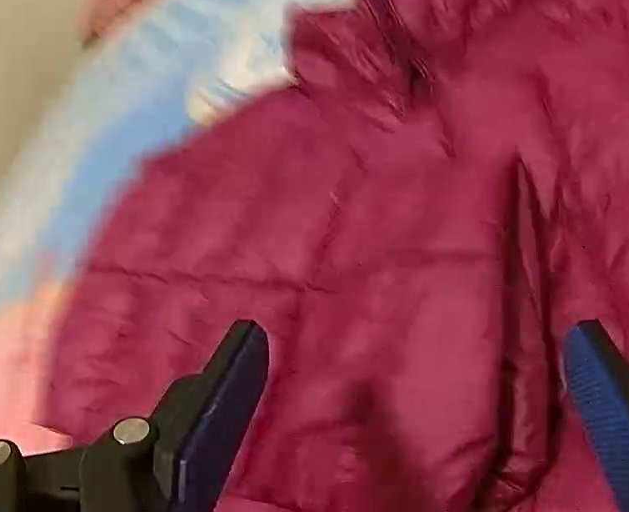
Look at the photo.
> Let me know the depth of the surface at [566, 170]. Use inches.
7.1 in.
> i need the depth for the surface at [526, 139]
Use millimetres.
200 mm.
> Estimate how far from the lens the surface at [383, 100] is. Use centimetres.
27.5 cm.
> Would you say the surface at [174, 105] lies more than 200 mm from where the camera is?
Yes.
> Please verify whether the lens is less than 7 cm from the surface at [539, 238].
No.
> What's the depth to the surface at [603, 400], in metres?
0.082 m.
